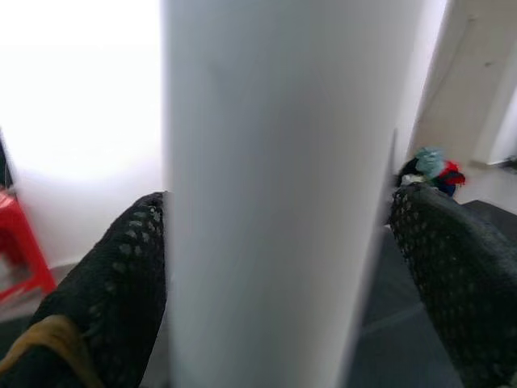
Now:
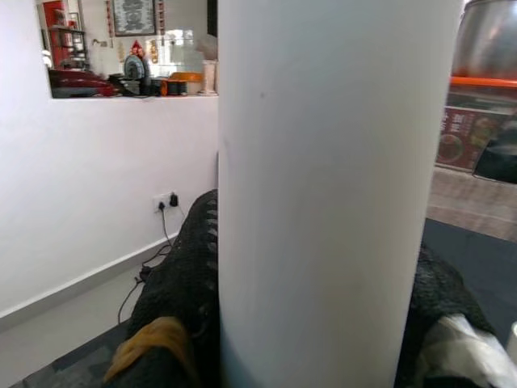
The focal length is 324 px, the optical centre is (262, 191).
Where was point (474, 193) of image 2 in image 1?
out of view
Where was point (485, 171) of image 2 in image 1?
out of view
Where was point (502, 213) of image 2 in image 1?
out of view
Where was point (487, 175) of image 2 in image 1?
out of view
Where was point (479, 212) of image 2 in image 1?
out of view
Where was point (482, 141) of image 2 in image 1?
out of view
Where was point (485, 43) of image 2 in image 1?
out of view
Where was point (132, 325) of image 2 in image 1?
on the gripper
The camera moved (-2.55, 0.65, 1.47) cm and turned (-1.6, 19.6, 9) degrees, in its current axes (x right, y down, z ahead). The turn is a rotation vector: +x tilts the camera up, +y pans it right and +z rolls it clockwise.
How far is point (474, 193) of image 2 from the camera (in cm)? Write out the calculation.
Same point in image 1: out of view, so can't triangulate
Estimated depth: about 93.1 cm
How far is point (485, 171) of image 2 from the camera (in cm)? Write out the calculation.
Same point in image 1: out of view, so can't triangulate
Estimated depth: about 93.4 cm
